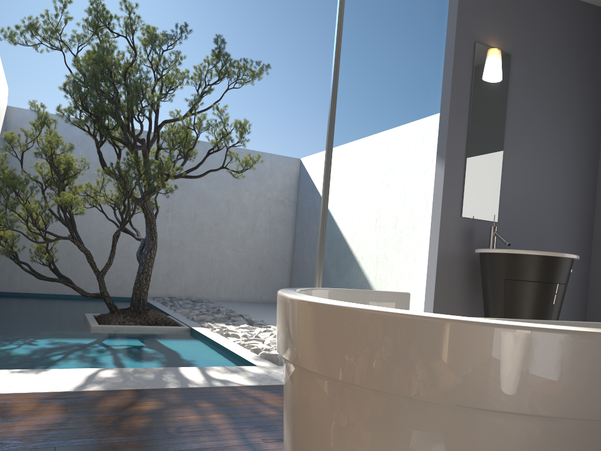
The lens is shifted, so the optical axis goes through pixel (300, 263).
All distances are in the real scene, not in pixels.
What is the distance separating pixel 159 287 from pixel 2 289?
7.52ft

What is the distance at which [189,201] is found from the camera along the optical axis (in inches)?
351

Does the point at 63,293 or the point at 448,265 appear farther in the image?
the point at 63,293

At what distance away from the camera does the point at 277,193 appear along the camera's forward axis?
9615mm

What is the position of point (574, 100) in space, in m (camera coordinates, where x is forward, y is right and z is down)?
(4.27, 2.26, -1.33)

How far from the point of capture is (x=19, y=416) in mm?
2307

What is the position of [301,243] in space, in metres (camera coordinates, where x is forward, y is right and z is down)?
(9.48, 0.03, -0.36)

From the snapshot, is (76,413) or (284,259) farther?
(284,259)

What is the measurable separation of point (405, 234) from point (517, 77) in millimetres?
1538

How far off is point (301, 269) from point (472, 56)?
5.98 meters

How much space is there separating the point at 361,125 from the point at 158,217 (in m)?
5.88

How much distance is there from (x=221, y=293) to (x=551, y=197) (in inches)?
243

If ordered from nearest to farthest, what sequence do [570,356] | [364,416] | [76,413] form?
[570,356] < [364,416] < [76,413]

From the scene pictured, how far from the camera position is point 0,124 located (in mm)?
6985

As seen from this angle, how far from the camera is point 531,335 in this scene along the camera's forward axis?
0.77 metres

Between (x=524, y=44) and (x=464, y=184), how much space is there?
4.13 ft

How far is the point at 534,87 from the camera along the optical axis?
13.3 feet

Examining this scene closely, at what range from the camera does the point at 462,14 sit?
3.71 meters

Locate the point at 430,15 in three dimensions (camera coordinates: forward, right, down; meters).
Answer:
(3.73, 0.94, -1.78)

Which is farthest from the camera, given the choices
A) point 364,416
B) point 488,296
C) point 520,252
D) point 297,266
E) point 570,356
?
point 297,266

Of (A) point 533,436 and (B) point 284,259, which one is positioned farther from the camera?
(B) point 284,259

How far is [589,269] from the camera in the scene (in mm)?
4420

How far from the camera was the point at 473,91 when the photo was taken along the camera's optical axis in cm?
377
